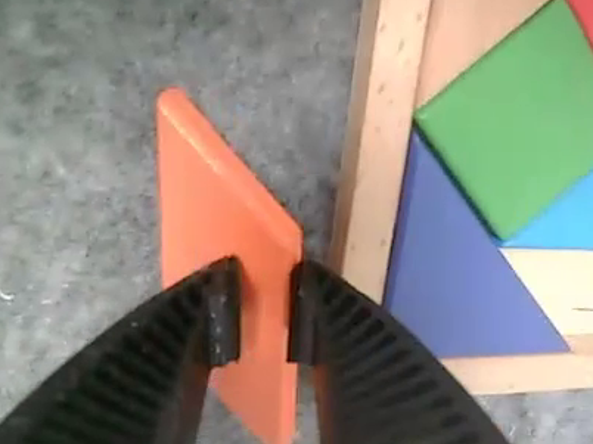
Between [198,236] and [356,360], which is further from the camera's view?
[198,236]

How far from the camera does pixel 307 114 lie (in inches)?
5.08

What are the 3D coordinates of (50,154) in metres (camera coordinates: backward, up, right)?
(-0.118, 0.012, -0.044)

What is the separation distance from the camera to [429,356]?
0.103 metres

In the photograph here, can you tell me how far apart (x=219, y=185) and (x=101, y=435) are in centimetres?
4.5

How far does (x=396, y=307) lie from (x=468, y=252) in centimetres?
1.9

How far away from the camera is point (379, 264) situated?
0.135m

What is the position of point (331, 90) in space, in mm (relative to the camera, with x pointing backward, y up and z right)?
(-129, 26, 7)

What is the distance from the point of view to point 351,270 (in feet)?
0.440

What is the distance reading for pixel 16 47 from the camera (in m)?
0.111

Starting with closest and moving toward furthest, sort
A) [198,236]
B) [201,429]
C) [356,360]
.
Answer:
1. [356,360]
2. [198,236]
3. [201,429]

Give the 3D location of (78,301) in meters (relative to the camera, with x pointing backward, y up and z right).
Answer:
(-0.129, -0.015, -0.042)

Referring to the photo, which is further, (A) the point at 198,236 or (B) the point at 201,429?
(B) the point at 201,429

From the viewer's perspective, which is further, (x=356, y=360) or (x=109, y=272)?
(x=109, y=272)

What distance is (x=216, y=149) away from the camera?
0.384 ft

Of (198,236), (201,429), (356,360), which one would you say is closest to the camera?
(356,360)

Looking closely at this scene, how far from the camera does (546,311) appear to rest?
15.8 centimetres

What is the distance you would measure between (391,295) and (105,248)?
5.8 cm

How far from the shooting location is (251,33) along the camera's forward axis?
0.395 ft

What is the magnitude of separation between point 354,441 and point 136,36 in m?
0.076

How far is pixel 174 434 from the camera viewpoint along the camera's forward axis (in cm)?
9.6

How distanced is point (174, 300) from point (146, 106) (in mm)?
36

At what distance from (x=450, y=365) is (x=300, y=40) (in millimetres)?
78
